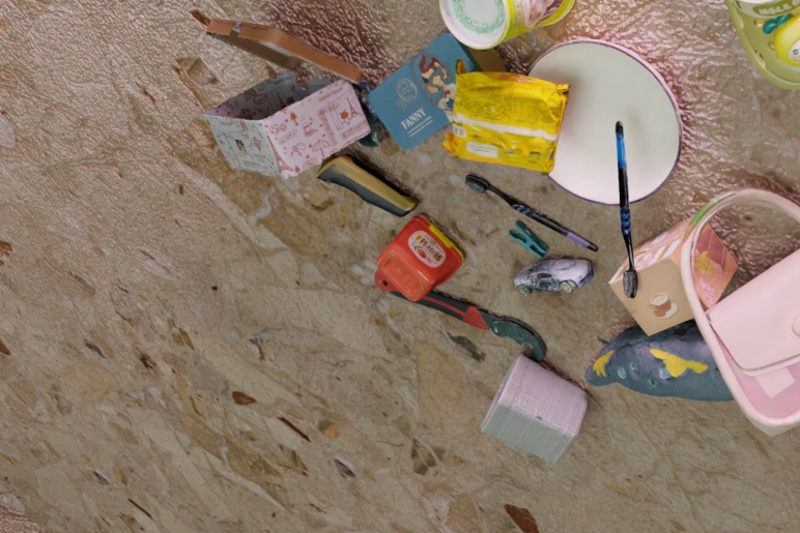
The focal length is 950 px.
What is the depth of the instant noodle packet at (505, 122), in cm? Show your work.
Endpoints: (453, 107), (560, 128)
Actual size ≈ 11.8 cm
Size in the image = √((560 − 453)² + (128 − 107)²) = 109 px
Depth = focal length × actual size / size in the image = 950 × 11.8 / 109 = 102.8 cm
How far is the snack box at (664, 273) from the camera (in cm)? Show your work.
Endpoints: (626, 308), (725, 245)
Actual size ≈ 13.0 cm
Size in the image = √((725 − 626)² + (308 − 245)²) = 117 px
Depth = focal length × actual size / size in the image = 950 × 13.0 / 117 = 105.6 cm
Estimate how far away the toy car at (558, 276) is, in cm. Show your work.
Endpoints: (514, 278), (593, 274)
Actual size ≈ 9.7 cm
Size in the image = √((593 − 514)² + (278 − 274)²) = 79 px
Depth = focal length × actual size / size in the image = 950 × 9.7 / 79 = 116.6 cm
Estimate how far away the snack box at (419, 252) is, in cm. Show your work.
Endpoints: (436, 226), (381, 289)
Actual size ≈ 11.1 cm
Size in the image = √((436 − 381)² + (289 − 226)²) = 84 px
Depth = focal length × actual size / size in the image = 950 × 11.1 / 84 = 125.5 cm
